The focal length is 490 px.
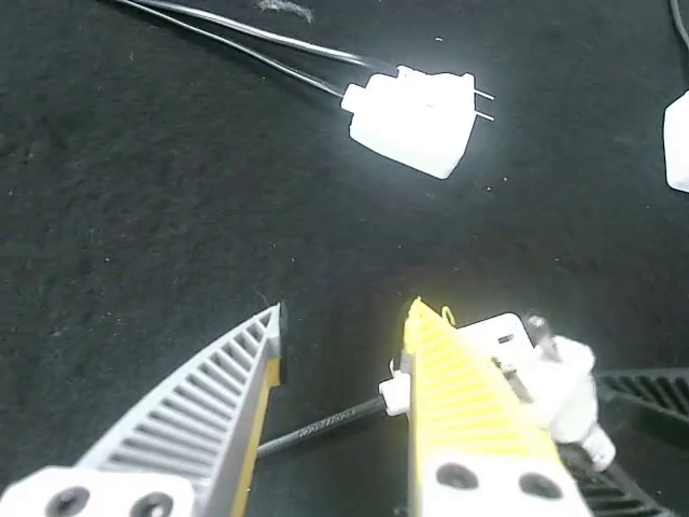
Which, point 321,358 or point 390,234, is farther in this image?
point 390,234

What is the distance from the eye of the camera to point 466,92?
0.21 meters

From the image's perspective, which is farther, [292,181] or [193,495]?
[292,181]

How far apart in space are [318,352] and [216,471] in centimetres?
9.9

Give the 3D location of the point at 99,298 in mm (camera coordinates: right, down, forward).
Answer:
(-81, 16, 172)

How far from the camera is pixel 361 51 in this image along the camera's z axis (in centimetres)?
23.8

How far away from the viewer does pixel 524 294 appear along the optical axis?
0.20 meters

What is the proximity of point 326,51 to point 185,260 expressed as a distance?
120mm

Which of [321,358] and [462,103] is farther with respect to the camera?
[462,103]

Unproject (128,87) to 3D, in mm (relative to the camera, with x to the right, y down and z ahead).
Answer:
(-86, -70, 209)

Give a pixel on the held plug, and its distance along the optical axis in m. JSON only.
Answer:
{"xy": [544, 361], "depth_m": 0.119}

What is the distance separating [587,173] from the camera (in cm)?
23.0

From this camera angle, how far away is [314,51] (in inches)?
9.08

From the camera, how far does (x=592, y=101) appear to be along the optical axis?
24.9cm

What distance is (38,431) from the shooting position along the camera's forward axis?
0.504ft

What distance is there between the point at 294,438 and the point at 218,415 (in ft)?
0.26

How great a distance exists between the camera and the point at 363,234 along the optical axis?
199mm

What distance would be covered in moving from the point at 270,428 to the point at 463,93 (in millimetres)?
156
